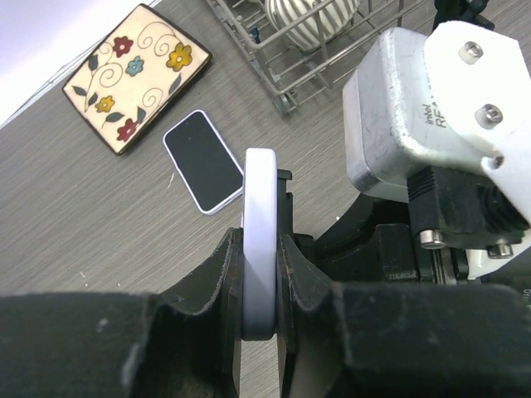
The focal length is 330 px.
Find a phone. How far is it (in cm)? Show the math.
Position in the image: (209, 169)
Endpoints: (182, 176), (227, 147)
Size in the image = √((227 - 182)² + (176 - 147)²) = 54 px
True size ≈ 7.4 cm
Distance = focal length × true size / size in the image = 330 × 7.4 / 54 = 45.2 cm
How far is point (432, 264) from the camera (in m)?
0.113
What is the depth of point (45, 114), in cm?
58.3
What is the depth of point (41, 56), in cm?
59.8
